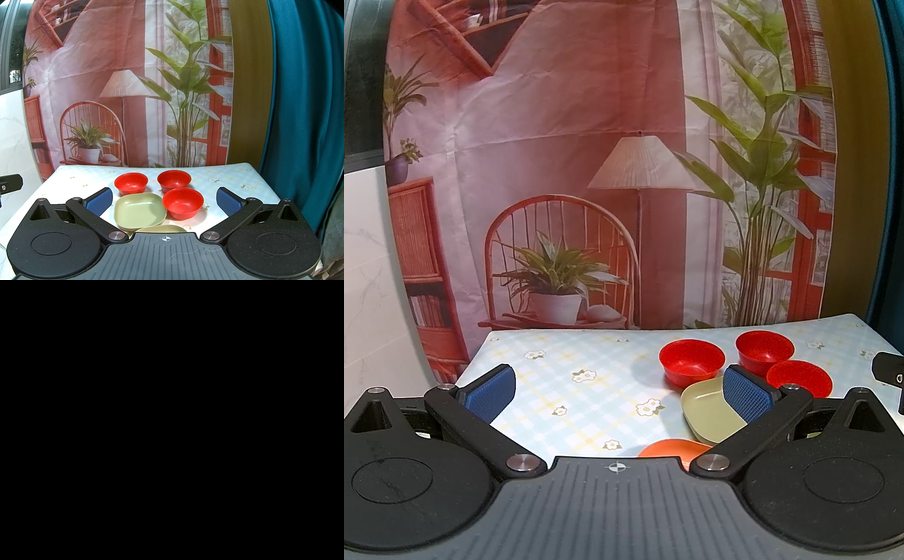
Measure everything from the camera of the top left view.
If I'm looking through this camera, how far away is the spot at pixel <168, 114> (inches)? Leave out the unit.
27.6
Depth estimate for the square green plate at <140, 212>, please. Measure in inches. Leave out the unit.
17.5
Straight-line distance, the printed backdrop at <129, 86> to the teal curtain at <301, 108> (inches)? Leave out the unit.
28.2
The teal curtain at <301, 108>: less than 8 inches from camera?
nope
So which is further, the printed backdrop at <129, 86> or the spot at pixel <144, 207>?
printed backdrop at <129, 86>
Identify the one closer to the camera: the spot at pixel <249, 192> or the spot at pixel <127, 49>.
spot at pixel <249, 192>
